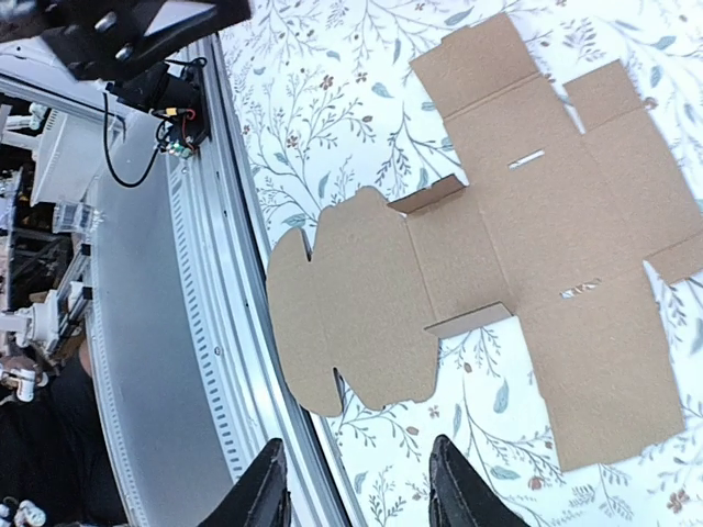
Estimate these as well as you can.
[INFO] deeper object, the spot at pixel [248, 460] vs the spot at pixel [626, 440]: The spot at pixel [248, 460].
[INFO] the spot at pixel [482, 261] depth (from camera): 0.270 m.
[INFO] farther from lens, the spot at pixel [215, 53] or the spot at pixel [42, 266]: The spot at pixel [42, 266].
